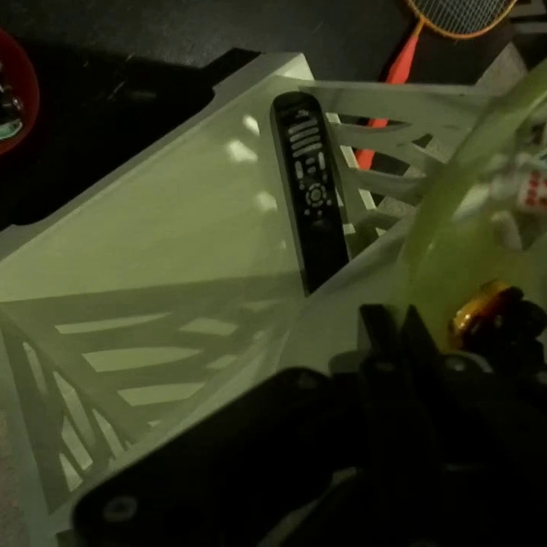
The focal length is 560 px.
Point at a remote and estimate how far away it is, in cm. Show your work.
Pixel: (308, 168)
Endpoints: (288, 195), (335, 185)
Span in the image = √((335 − 288)² + (195 − 185)²) = 48 px
Physical span ≈ 5.3 cm
Depth = focal length × physical span / span in the image = 560 × 5.3 / 48 = 61.8 cm
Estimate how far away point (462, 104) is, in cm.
40.1
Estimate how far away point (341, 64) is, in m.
0.708
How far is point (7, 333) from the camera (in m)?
0.473
